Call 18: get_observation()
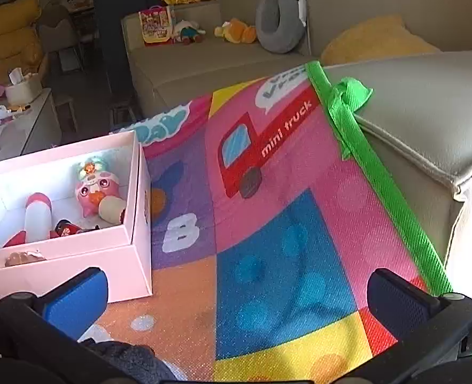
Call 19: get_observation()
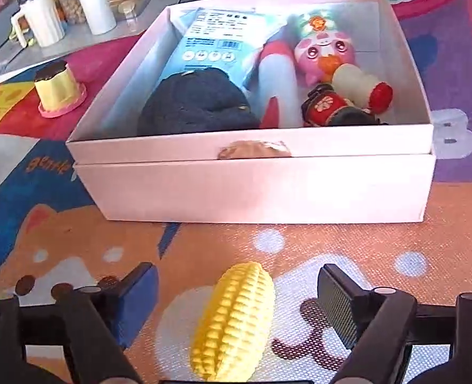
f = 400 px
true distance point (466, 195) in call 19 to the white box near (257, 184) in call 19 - 126 mm
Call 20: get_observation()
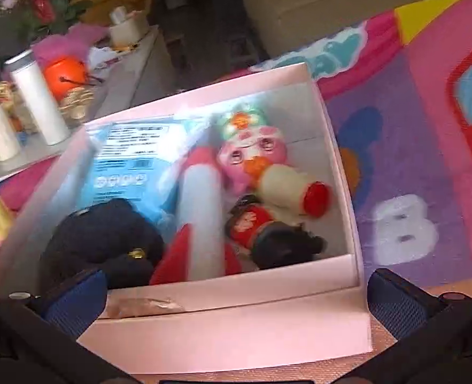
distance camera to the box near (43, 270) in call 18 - 273 mm
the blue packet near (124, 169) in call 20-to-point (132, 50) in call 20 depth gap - 1127 mm
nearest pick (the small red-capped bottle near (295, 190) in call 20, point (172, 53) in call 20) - the small red-capped bottle near (295, 190) in call 20
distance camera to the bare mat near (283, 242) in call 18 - 278 mm
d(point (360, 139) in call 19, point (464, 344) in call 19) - 125 mm
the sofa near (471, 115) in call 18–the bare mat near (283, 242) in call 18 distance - 155 mm
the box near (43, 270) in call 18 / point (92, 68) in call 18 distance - 4024 mm
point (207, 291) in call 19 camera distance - 212 mm
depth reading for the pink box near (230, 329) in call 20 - 153 mm
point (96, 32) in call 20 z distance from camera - 1333 mm
